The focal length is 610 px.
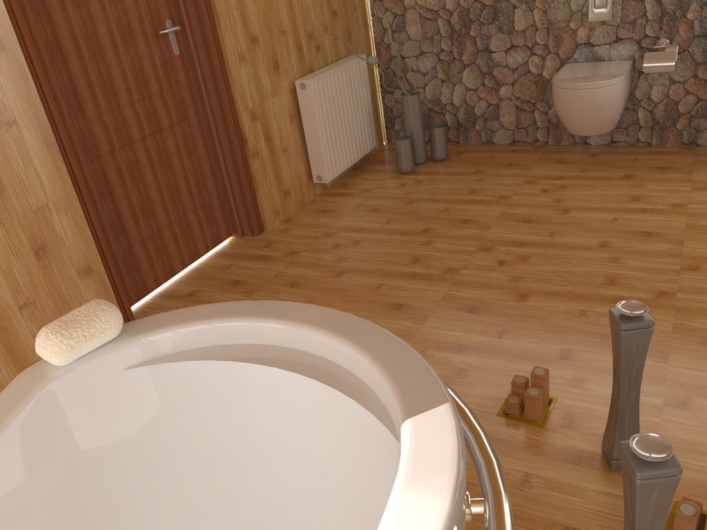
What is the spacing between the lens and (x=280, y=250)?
3.12 metres

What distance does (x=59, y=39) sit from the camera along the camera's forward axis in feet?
7.66

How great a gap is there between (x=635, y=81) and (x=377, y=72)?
1645 millimetres

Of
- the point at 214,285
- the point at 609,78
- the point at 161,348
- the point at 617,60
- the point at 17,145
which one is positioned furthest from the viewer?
the point at 617,60

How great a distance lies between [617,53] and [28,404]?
11.4 ft

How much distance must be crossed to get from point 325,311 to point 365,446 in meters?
0.26

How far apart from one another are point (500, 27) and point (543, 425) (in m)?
2.74

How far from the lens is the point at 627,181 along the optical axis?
324 cm

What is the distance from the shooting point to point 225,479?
1326 millimetres

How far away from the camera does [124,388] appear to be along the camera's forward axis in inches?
47.8

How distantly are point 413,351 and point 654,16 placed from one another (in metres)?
3.13

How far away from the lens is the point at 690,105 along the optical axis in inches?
135

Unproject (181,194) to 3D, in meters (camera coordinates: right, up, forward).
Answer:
(-0.84, 0.34, 2.97)

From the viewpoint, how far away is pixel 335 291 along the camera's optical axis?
266 centimetres

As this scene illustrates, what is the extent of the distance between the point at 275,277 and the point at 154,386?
1634 millimetres

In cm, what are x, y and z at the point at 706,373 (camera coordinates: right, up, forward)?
(108, -33, 187)

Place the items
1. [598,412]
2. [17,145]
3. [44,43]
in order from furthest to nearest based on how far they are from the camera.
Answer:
[44,43] → [17,145] → [598,412]

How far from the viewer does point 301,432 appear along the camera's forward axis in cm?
125

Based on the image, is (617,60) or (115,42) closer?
(115,42)

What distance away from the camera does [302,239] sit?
10.5 feet

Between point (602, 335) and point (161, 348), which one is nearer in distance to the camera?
point (161, 348)

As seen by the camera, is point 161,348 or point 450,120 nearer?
point 161,348

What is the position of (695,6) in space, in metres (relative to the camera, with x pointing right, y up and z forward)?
(1.79, 1.36, 3.21)
